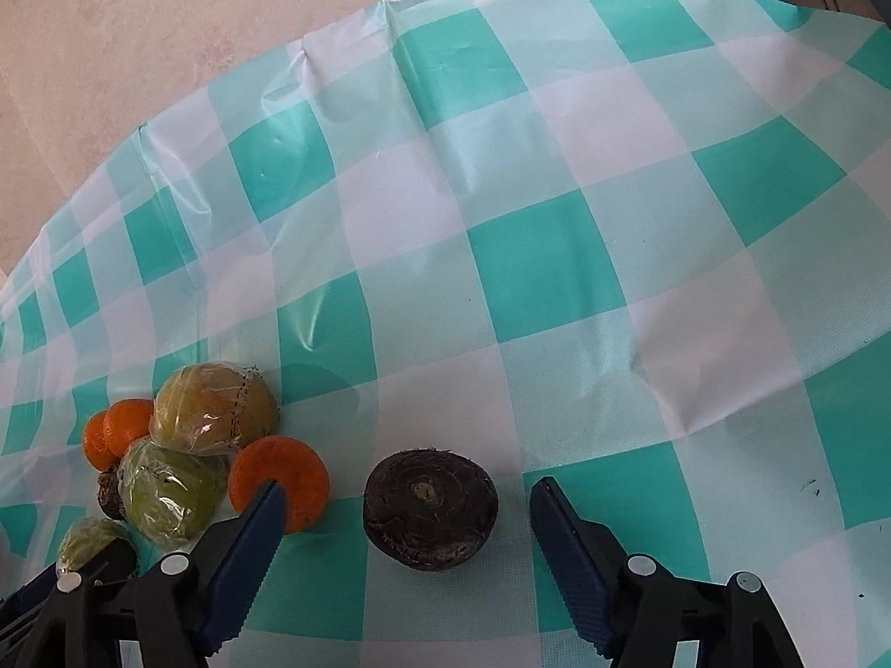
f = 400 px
With zero at the image's left edge, would a horizontal ruler reading at the green fruit seen at 171,493 exceed one at the dark brown round fruit seen at 430,504?
[A] no
[B] yes
A

Measured horizontally, which is nearer the right border of the photo: the green fruit seen at 171,493 or the dark brown round fruit seen at 430,504?
[A] the dark brown round fruit
[B] the green fruit
A

